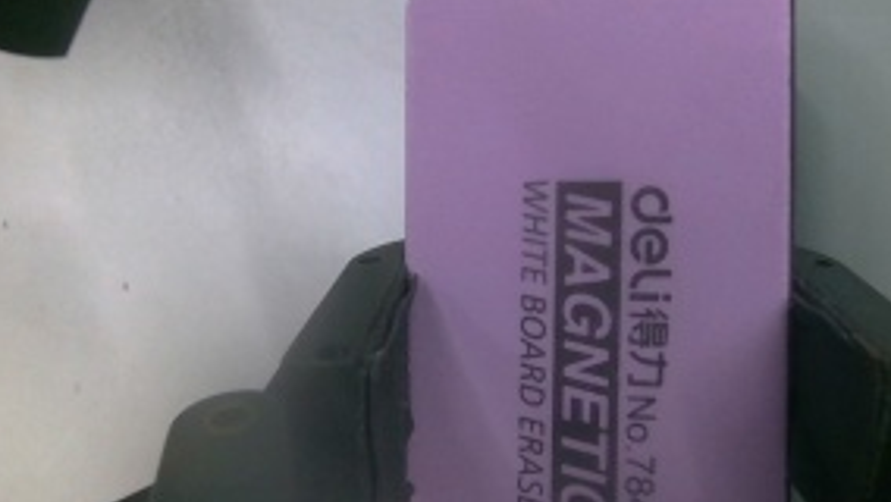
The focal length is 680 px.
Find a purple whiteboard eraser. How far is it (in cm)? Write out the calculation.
Location: (597, 42)
Edge pixels: (415, 274), (785, 278)
Apparent span = √((785 − 415)² + (278 − 274)²) = 370 px
Real span ≈ 4.3 cm
Distance = focal length × real span / apparent span = 680 × 4.3 / 370 = 7.9 cm
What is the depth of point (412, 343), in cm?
8.2
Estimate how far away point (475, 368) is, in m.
0.08
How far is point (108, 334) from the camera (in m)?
0.15
